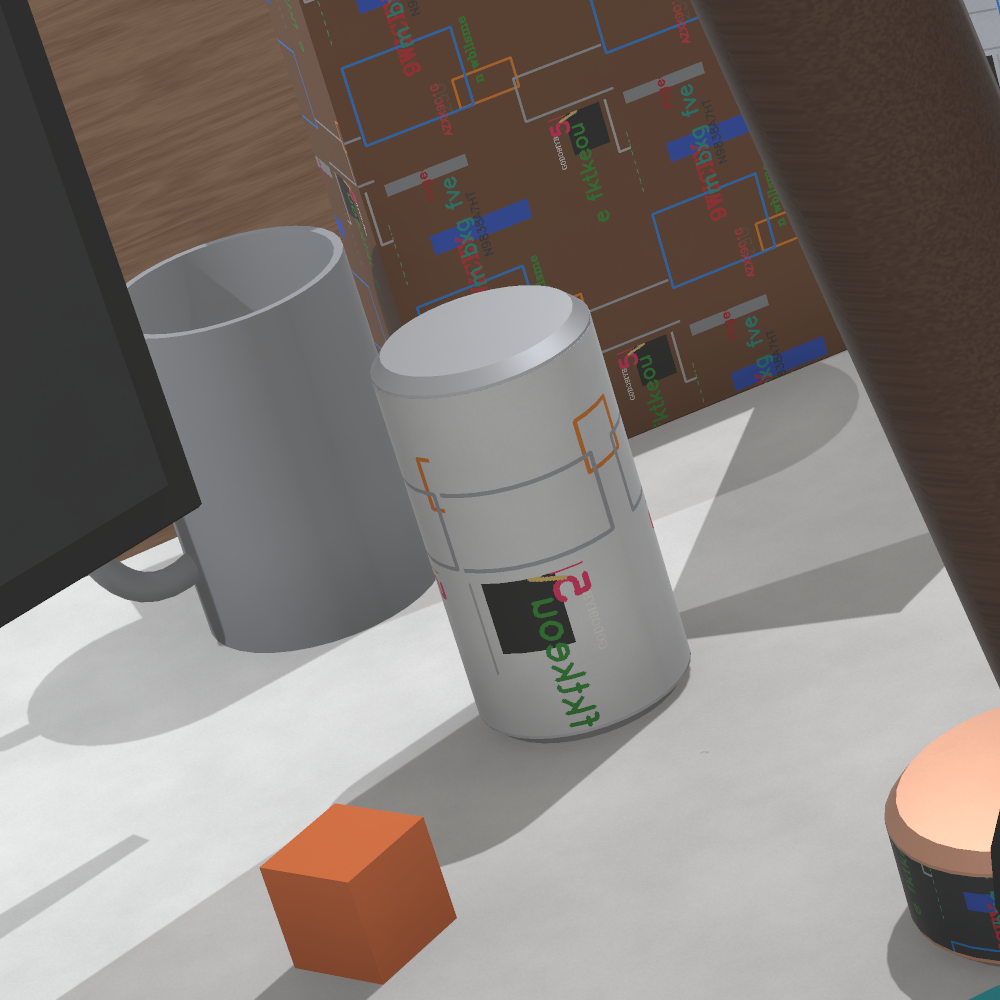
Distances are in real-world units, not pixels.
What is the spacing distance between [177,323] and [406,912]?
0.961ft

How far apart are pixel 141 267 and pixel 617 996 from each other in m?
2.22

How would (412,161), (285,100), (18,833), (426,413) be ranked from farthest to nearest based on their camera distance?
1. (285,100)
2. (412,161)
3. (18,833)
4. (426,413)

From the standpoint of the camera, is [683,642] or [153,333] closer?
[683,642]

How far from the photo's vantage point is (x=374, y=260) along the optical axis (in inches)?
52.84

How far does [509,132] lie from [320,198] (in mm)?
1957

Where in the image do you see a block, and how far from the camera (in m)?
[358,893], 1.091 m

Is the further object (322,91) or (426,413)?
(322,91)

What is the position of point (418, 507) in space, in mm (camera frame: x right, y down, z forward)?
(-24, 2, 1180)

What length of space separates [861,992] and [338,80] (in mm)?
405

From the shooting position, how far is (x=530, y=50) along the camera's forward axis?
4.345 feet

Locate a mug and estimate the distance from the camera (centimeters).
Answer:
[276, 445], 127.5 centimeters

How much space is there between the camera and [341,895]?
1092mm

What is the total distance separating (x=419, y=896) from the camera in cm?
111.0

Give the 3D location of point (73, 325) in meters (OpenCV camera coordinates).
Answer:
(-0.122, -0.050, 1.166)

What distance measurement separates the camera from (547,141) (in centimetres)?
133.6

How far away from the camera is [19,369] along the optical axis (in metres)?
1.16

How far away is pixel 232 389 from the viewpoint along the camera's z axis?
1.27 meters

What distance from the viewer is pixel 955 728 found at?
1066 millimetres
